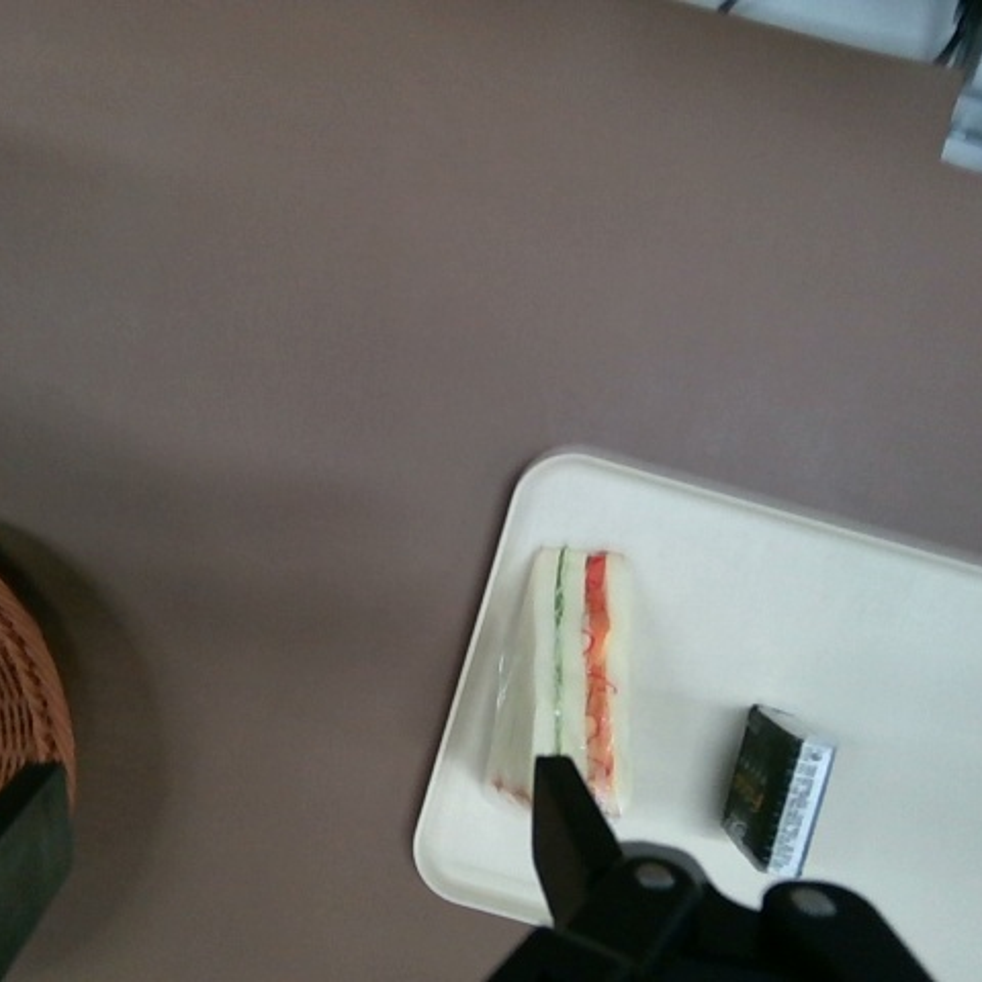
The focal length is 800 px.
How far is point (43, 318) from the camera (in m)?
0.447
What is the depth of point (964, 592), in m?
0.443
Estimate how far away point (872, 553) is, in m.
0.443
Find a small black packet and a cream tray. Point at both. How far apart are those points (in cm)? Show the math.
Small black packet: at (776, 786), depth ≈ 40.6 cm
Cream tray: at (942, 637), depth ≈ 44.4 cm
Offset across the image ≈ 13.1 cm
Depth offset = 44.4 - 40.6 = 3.8 cm
Distance = √(offset across the image² + depth offset²) = √(13.1² + 3.8²) = 13.6 cm
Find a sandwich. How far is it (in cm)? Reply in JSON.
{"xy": [577, 682], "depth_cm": 38.3}
